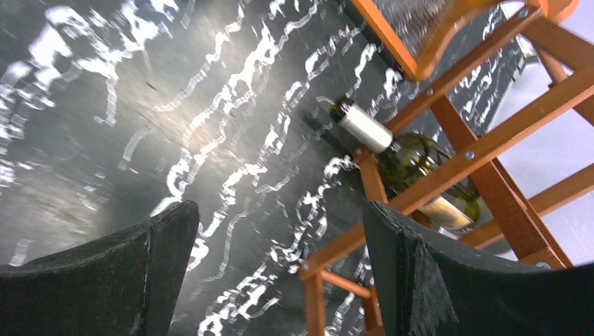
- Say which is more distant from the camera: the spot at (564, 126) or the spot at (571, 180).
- I think the spot at (564, 126).
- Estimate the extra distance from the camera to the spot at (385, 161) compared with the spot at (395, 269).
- That's about 23.3 centimeters.
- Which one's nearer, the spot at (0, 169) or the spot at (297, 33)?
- That's the spot at (0, 169).
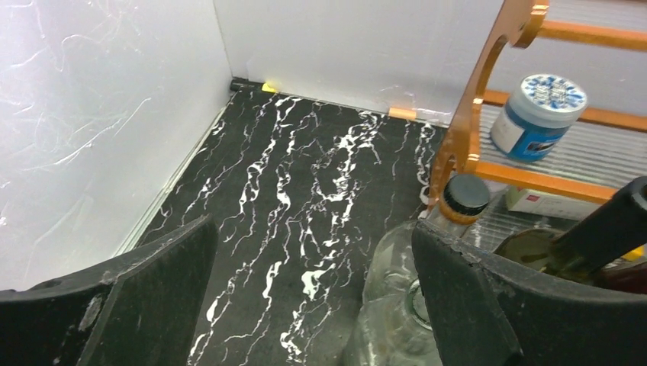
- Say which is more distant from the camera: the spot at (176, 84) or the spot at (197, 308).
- I think the spot at (176, 84).
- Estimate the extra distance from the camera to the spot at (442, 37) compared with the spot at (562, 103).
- That's about 20.6 centimeters.
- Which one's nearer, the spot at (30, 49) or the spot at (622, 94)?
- That's the spot at (30, 49).
